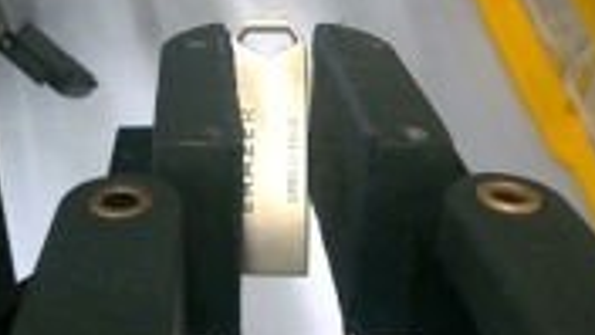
* **sensor-to-metal USB stick near column 275, row 153 distance (centimeters):** 9.8
* **nearest to cam (point column 505, row 197|point column 103, row 106):** point column 505, row 197
* **sensor-to-point column 593, row 262 distance (centimeters):** 6.9
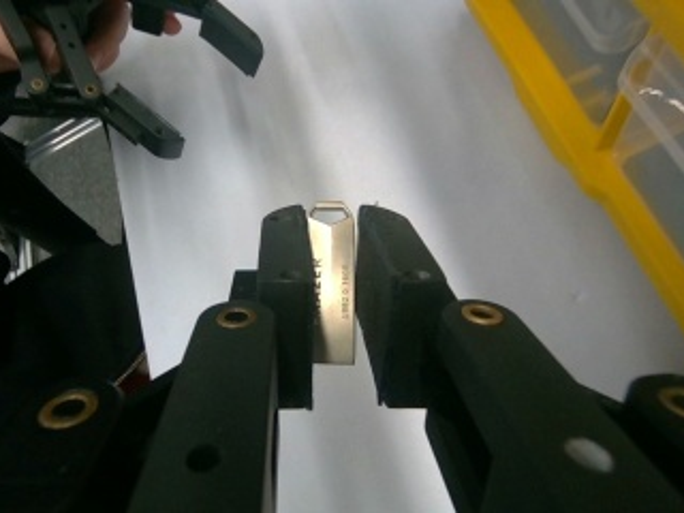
* **sensor-to-metal USB stick near column 332, row 289 distance (centimeters):** 9.7
* **nearest to cam (point column 347, row 355|point column 392, row 174):** point column 347, row 355
* **sensor-to-point column 533, row 319 distance (centimeters):** 23.9
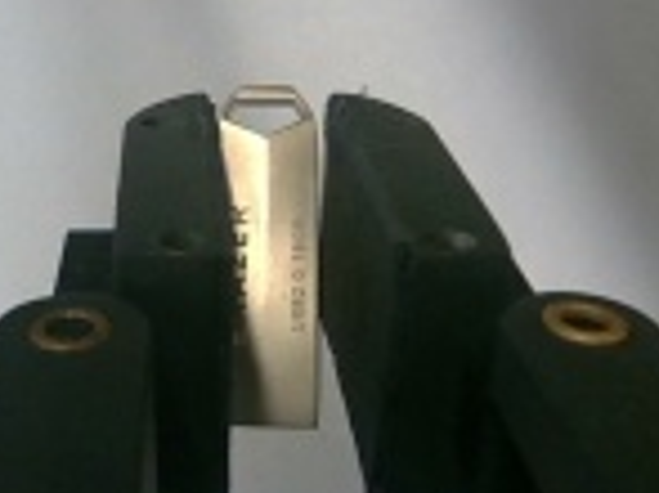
* **sensor-to-small flat silver metal stick near column 280, row 280 distance (centimeters):** 9.7
* **nearest to cam (point column 212, row 410|point column 132, row 100):** point column 212, row 410
* **sensor-to-point column 638, row 136 distance (centimeters):** 19.8
